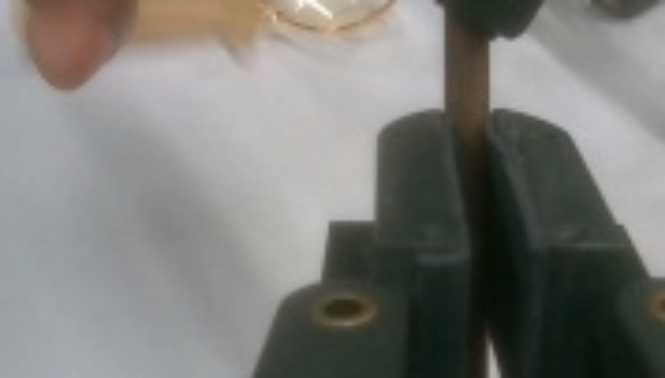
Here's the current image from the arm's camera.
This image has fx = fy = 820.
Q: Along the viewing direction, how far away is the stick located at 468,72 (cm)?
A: 9 cm or so.
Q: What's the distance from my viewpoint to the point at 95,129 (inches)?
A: Estimated at 10 in.
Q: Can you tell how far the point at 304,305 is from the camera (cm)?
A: It's about 7 cm away.
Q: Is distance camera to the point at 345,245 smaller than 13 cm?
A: Yes.
